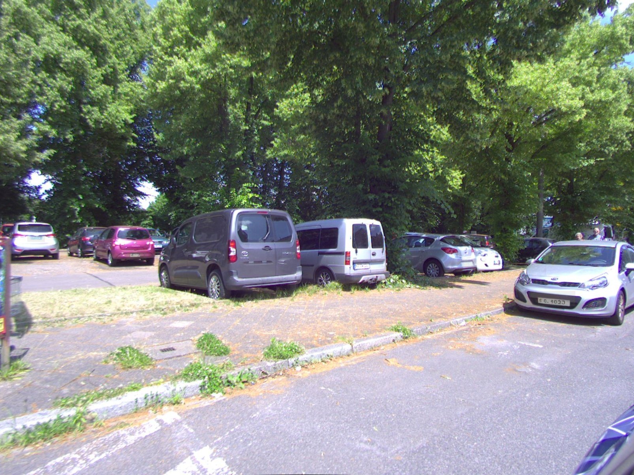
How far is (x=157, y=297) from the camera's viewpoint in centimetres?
724

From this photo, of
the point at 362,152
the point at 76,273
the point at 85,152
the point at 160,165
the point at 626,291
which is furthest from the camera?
the point at 160,165

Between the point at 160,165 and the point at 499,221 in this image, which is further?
the point at 160,165

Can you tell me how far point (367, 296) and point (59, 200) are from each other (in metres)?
24.5

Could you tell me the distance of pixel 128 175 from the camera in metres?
36.6

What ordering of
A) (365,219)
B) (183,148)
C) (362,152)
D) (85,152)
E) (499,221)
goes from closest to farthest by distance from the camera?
(365,219) → (362,152) → (499,221) → (183,148) → (85,152)

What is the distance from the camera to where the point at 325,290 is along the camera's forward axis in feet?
28.7

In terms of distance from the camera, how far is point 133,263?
15.4 m

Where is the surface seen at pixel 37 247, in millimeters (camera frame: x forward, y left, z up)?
(16130, 11699, -428)

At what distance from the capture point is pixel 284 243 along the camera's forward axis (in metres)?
7.90

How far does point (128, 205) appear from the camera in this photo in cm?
3731

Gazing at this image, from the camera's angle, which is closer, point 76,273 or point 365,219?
point 365,219

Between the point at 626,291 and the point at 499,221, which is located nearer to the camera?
the point at 626,291

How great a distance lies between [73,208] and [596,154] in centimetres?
3009

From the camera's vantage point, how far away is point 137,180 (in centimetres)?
3866

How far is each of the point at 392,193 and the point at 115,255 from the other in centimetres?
1022

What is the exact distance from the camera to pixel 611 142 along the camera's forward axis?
65.2 ft

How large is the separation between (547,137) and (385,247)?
39.7ft

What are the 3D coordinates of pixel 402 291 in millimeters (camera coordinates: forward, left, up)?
(9274, -1996, -1211)

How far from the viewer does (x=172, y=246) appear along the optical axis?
928cm

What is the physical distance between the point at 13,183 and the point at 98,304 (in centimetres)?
2931

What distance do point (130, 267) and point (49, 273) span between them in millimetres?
2736

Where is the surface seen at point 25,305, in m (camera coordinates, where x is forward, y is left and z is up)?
(6.09, 4.61, -1.04)
